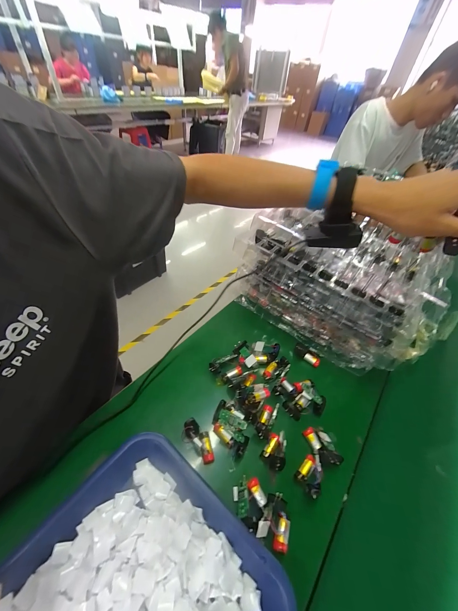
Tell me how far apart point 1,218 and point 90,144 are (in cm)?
9.8

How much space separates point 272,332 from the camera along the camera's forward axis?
19.46 inches

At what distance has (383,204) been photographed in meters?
0.274

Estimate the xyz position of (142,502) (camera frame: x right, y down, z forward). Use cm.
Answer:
(-10.6, 24.2, 28.3)

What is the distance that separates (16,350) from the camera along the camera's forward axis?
0.587 ft

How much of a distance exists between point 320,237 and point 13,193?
1.022 feet

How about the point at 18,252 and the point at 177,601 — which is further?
the point at 177,601

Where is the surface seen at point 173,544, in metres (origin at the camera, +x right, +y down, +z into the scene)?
(-0.062, 0.269, 0.258)

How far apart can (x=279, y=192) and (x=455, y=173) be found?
19.1cm

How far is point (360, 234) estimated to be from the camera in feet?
0.982

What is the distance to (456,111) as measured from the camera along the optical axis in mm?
1599

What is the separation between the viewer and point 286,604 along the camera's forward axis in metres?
0.224

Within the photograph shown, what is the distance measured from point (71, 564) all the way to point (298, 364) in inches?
19.52

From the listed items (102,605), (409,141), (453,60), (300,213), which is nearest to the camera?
(102,605)

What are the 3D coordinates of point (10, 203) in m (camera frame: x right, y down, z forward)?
(-0.142, -0.066, 0.149)

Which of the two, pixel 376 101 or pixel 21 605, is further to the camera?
pixel 376 101

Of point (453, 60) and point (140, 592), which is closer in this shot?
point (140, 592)

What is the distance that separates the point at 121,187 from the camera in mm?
223

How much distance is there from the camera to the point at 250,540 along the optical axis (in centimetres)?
25.5

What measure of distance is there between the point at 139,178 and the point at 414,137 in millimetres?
1579

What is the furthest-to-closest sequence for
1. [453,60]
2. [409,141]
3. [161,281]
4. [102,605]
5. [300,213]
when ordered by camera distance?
[161,281] → [409,141] → [453,60] → [300,213] → [102,605]

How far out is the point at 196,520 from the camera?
27.5 cm

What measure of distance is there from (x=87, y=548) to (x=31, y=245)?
0.321 meters
